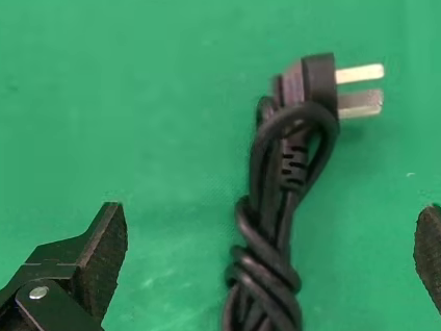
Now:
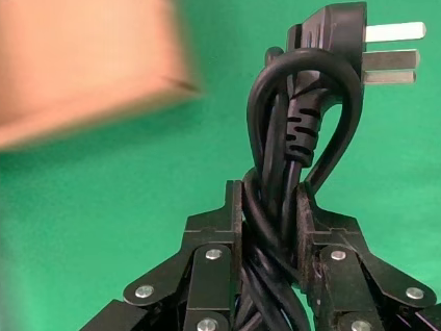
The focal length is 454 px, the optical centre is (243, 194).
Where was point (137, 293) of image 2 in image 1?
on the gripper
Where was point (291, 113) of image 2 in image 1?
moved
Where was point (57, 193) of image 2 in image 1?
out of view
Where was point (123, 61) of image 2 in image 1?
out of view
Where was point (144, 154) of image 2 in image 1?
out of view
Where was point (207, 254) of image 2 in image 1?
on the gripper
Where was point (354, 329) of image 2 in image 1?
on the gripper
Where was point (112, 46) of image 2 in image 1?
out of view
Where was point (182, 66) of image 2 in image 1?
out of view
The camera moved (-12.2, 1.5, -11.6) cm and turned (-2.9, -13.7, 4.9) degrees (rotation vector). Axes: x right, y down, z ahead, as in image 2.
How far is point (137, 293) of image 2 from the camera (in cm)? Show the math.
In image 1: it moves with the camera, so can't triangulate
Depth: about 11.0 cm
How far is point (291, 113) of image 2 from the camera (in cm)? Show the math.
In image 1: it moved, so can't triangulate
Depth: about 14.9 cm
